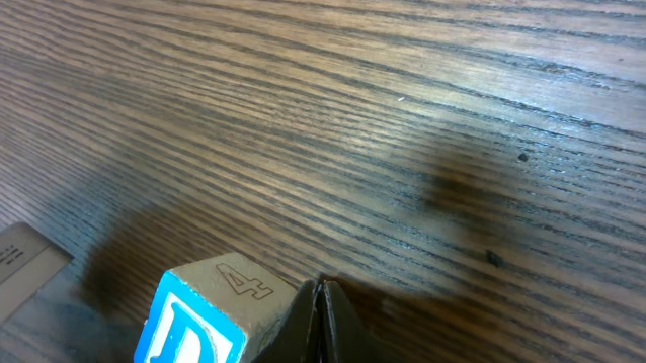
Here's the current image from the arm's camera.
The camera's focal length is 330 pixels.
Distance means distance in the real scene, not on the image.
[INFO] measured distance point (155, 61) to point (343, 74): 8cm.
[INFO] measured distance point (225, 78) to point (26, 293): 10cm.
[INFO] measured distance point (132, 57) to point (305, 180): 10cm.
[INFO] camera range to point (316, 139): 10cm.
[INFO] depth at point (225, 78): 12cm.
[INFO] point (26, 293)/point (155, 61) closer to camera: Point (26, 293).
